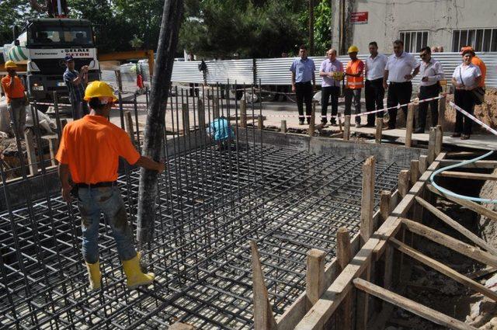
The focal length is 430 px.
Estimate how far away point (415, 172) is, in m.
5.562
